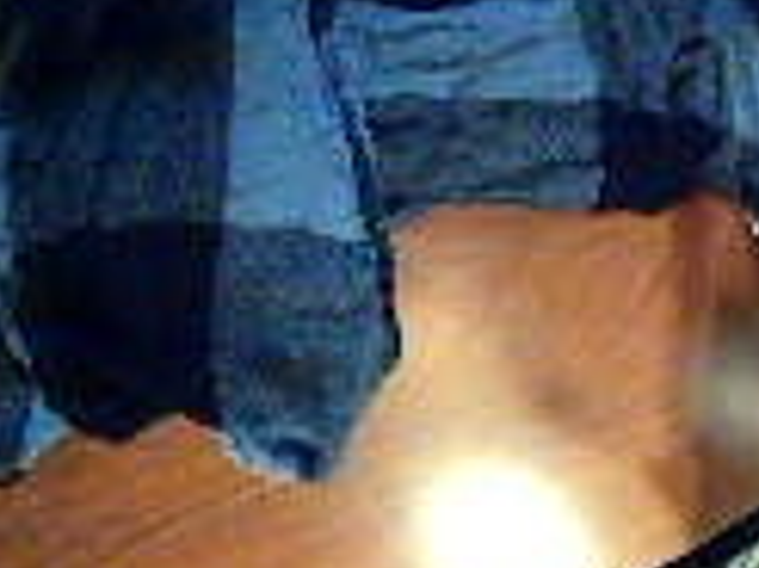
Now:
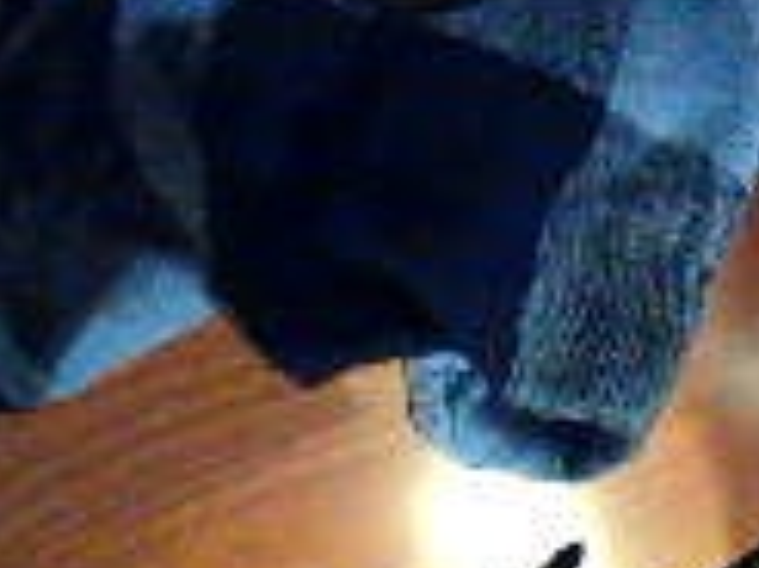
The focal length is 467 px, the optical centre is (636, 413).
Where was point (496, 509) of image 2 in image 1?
[531, 499]
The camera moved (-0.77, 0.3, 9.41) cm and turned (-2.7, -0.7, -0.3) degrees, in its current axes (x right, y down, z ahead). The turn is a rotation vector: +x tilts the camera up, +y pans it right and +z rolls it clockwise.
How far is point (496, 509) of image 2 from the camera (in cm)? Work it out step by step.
Match in image 1: (531, 499)
Lens distortion: small
With the camera's turn undone = (531, 499) rotated by (2.7, 0.7, 0.3) degrees = (537, 476)
Parallax in x = 537 - 496 = 41 px
Pixels from centre = 537 - 636 = -99 px
Depth = (focal length × move right - pixels from centre × move ahead) / parallax = (467 × (-0.77) - (-99) × 9.41) / 41 = (-359.59 - (-931.59)) / 41 = 572 / 41 = 14.0 cm
